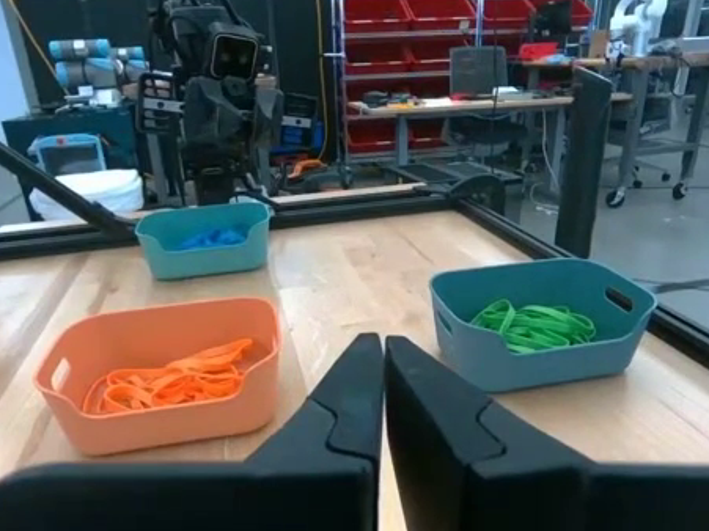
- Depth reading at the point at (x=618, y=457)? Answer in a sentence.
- It's roughly 313 mm from the lens.
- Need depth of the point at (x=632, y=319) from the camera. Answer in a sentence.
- It's roughly 394 mm from the lens.
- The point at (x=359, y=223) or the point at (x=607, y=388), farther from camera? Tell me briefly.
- The point at (x=359, y=223), I'd say.
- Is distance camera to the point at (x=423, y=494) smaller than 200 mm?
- yes
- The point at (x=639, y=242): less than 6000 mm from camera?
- yes
